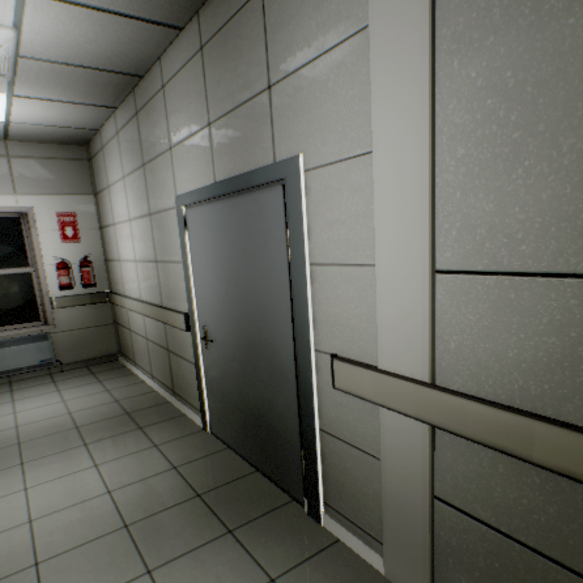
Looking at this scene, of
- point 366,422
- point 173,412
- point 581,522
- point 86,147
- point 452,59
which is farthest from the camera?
point 86,147

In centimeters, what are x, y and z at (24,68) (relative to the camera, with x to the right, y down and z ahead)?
(-222, -183, 373)

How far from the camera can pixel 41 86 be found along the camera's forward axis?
13.6 feet

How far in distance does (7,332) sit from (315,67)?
585 centimetres

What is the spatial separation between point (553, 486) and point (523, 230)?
873 millimetres

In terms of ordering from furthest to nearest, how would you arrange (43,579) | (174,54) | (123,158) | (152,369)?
(152,369) → (123,158) → (174,54) → (43,579)

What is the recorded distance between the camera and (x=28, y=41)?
3271mm

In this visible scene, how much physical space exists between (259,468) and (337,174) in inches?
88.9

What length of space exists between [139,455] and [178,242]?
6.34ft

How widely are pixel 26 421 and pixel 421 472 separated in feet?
14.7

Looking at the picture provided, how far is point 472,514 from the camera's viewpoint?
1.62 meters

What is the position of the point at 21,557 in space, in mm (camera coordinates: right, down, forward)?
(-1616, 1601, 2435)

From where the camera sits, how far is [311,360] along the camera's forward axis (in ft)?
7.77

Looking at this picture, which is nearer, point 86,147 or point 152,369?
point 152,369

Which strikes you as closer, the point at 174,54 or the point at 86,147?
the point at 174,54

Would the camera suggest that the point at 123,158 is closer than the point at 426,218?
No

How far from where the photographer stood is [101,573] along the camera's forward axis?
2.26m

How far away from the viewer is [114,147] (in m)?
5.26

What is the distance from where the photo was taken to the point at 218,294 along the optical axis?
10.9ft

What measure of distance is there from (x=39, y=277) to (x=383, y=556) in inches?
239

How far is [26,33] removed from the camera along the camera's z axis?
316 cm

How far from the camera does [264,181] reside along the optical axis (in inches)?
100

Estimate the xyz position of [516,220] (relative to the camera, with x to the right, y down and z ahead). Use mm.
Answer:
(743, -229, 1376)
